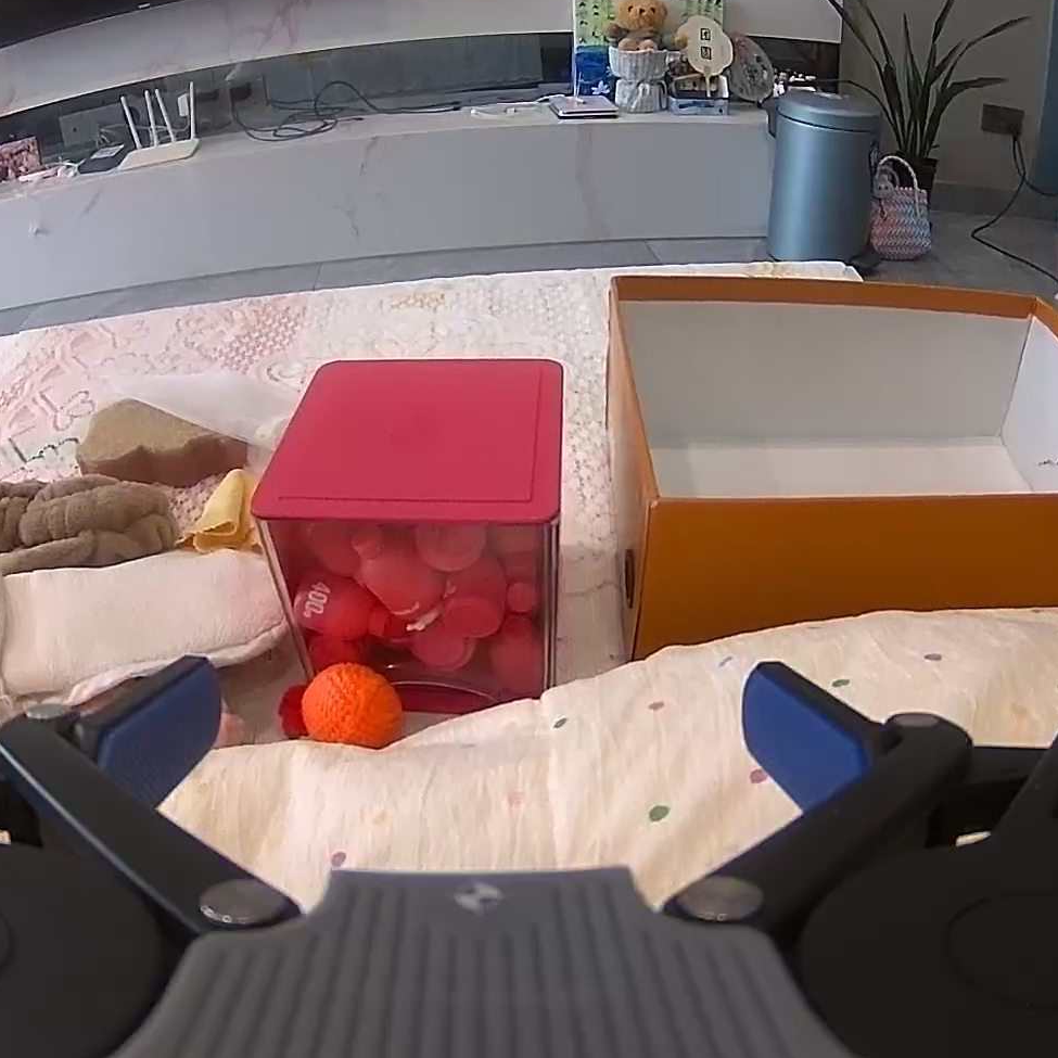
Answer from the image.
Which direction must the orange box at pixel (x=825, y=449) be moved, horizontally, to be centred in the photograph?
Left

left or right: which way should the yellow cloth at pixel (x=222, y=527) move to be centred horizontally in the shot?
Right

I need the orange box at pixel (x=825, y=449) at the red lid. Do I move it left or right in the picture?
Left

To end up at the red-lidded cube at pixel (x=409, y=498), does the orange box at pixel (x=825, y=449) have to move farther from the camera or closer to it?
Closer

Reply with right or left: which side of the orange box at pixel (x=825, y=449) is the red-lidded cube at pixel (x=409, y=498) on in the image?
Left

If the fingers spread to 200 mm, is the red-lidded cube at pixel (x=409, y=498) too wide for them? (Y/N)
N

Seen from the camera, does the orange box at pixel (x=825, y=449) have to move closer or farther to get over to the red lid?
Closer

